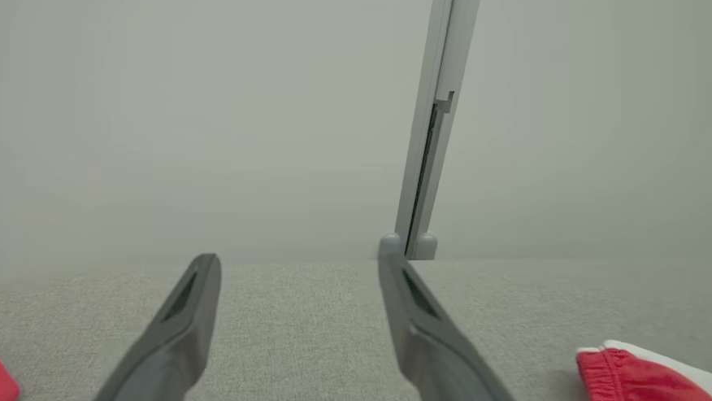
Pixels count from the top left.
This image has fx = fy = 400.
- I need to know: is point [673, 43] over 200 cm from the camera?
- No
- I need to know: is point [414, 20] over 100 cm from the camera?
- No
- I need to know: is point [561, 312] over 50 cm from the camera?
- No
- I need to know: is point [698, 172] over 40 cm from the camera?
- Yes
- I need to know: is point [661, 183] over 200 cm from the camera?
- No
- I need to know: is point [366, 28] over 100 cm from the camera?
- No
